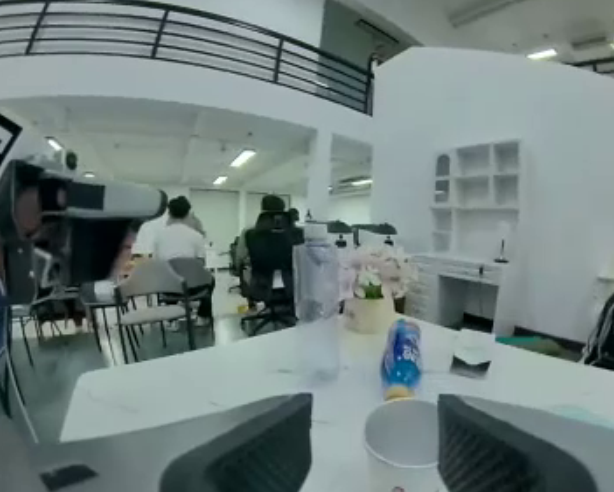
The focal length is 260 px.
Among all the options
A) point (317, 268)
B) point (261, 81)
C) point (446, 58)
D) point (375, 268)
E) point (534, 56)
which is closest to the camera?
point (317, 268)

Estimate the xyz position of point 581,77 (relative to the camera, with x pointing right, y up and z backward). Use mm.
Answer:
(2293, 1602, -1345)

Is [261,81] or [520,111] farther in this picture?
[261,81]

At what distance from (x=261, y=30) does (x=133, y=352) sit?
3.993m

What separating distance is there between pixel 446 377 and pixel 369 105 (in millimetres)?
4580

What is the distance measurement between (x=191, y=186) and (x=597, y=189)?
8.776 m

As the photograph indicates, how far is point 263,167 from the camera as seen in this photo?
6147 millimetres

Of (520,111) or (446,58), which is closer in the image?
(520,111)

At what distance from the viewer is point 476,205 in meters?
2.277

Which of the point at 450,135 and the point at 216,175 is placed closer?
the point at 450,135

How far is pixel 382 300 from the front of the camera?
0.550m

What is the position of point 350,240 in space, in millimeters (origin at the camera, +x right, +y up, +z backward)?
(483, 62, -2932)

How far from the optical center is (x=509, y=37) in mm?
4319

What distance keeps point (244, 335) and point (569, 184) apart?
3.390 metres

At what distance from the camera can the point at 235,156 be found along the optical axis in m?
5.310

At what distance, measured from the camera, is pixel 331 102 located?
11.972 feet

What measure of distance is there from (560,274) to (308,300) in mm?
2534

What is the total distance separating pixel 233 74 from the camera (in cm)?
307.1

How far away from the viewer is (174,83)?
2.790m

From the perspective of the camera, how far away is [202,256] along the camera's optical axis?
7.707ft

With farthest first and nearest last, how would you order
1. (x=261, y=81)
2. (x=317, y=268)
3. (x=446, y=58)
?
(x=261, y=81)
(x=446, y=58)
(x=317, y=268)

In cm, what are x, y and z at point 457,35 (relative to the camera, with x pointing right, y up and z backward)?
(331.6, 525.1, -486.1)

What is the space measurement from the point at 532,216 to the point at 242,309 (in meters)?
3.454
